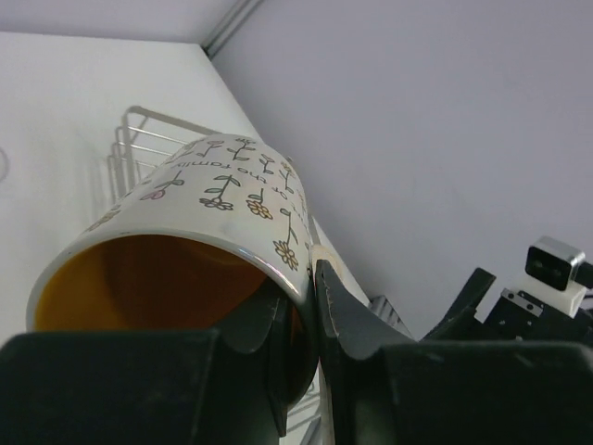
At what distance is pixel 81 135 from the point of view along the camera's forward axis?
1.596ft

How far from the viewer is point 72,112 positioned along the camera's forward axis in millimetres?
492

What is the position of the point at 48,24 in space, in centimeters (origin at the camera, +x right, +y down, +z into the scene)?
(-37.5, -29.4, 53.1)

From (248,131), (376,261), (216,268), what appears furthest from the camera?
(376,261)

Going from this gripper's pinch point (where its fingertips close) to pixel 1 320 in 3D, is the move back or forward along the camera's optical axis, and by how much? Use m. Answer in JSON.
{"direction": "forward", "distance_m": 0.192}

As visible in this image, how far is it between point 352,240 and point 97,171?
578 millimetres

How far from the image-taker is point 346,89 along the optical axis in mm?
757

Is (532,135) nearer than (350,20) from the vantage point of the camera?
Yes

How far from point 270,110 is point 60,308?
78.6 cm

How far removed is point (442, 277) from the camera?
82.4cm

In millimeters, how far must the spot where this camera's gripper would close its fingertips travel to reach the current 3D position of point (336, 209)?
727

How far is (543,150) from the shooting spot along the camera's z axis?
0.650m

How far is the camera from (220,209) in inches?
4.32

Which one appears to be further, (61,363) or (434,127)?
(434,127)

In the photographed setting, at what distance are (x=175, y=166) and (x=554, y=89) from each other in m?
0.706

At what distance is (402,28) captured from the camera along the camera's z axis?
67.3 cm

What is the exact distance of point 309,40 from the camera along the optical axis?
750 mm

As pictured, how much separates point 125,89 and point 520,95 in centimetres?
67.5

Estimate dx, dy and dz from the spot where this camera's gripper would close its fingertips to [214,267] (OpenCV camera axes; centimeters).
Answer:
(-4.4, 0.3, 3.0)

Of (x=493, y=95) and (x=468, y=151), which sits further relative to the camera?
(x=468, y=151)

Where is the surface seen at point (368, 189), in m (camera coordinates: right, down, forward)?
(0.151, -0.076, 0.819)

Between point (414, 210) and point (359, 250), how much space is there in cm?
17.0

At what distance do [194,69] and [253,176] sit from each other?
704 mm

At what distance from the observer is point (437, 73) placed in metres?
0.676

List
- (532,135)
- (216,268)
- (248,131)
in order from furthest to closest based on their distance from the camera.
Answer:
(248,131)
(532,135)
(216,268)

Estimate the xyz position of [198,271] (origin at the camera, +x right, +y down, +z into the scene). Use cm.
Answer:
(-5.0, 2.3, 17.5)

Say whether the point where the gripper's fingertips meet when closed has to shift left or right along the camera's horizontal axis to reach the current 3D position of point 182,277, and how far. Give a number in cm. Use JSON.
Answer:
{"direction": "left", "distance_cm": 5.7}
